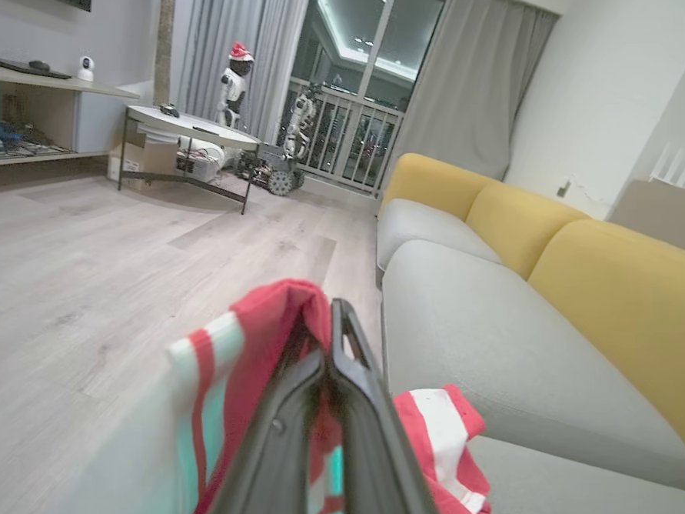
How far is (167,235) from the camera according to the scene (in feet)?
5.88

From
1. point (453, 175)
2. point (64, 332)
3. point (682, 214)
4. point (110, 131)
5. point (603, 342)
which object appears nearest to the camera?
point (64, 332)

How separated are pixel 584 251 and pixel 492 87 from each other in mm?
2588

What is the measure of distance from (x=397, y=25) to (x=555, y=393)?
13.328 feet

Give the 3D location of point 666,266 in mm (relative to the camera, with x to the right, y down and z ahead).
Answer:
(900, 27, 1098)

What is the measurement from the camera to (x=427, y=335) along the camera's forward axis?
37.23 inches

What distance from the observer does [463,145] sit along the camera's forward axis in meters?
3.60

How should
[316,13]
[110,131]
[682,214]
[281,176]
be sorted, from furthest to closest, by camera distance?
[316,13] > [281,176] > [110,131] > [682,214]

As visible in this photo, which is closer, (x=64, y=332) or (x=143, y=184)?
(x=64, y=332)

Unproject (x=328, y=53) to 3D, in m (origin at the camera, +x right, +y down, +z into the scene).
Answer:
(-0.142, -2.112, 3.956)

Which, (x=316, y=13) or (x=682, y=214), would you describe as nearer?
(x=682, y=214)

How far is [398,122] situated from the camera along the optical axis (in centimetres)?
394.8

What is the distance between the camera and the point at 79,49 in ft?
7.07

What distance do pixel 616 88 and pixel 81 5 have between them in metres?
3.03

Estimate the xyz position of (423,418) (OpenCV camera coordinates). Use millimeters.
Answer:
(88, 175, 424)

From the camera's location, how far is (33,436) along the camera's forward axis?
711 mm

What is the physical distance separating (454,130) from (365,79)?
108.0cm

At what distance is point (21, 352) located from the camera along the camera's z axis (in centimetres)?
88.4

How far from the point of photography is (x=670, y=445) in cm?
75.2

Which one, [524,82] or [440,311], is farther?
[524,82]

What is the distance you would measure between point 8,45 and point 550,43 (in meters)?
3.98

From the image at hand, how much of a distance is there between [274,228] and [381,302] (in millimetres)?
992

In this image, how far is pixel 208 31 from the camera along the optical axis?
3326 millimetres
